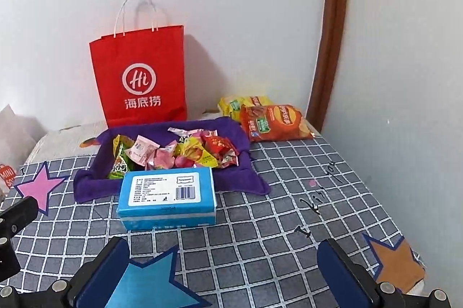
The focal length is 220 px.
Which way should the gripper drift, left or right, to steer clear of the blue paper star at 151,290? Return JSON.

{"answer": "right"}

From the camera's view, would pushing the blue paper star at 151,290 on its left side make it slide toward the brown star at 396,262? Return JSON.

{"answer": "yes"}

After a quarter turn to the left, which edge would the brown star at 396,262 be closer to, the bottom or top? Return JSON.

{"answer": "top"}

